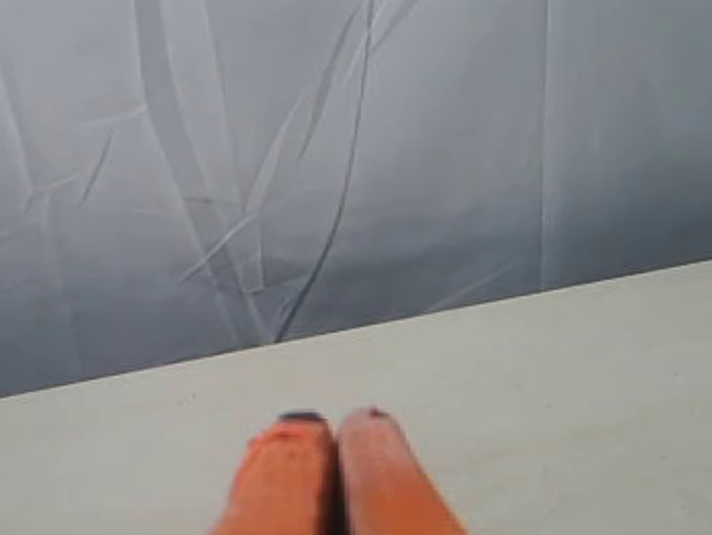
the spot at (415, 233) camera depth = 83 centimetres
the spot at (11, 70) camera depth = 68 centimetres
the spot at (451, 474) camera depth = 61 centimetres
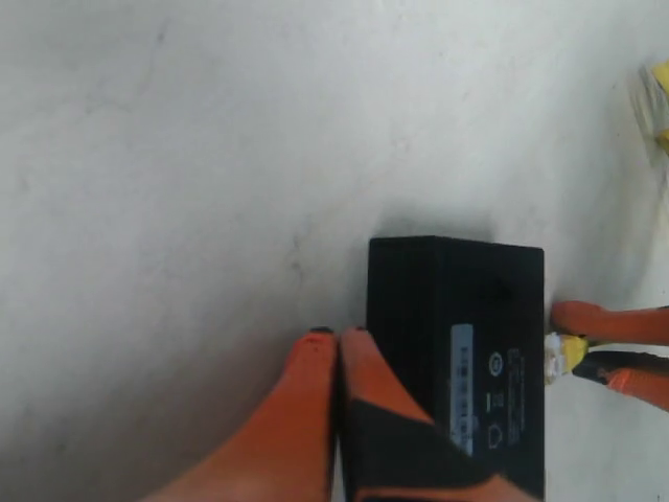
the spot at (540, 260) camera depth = 14 centimetres
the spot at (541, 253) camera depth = 15 centimetres
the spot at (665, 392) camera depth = 17 centimetres
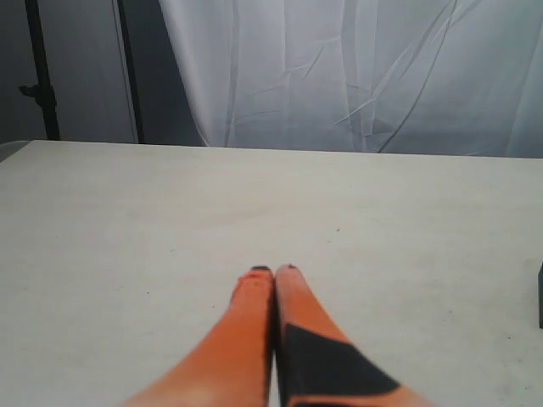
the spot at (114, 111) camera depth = 104 centimetres
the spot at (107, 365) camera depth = 32 centimetres
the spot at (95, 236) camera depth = 47 centimetres
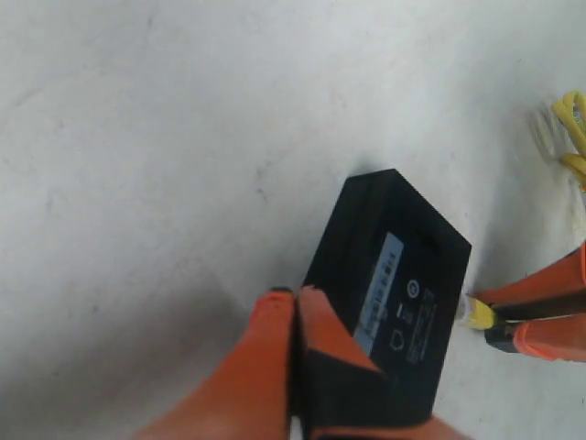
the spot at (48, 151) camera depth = 10 centimetres
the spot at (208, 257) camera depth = 13 centimetres
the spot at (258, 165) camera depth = 14 centimetres
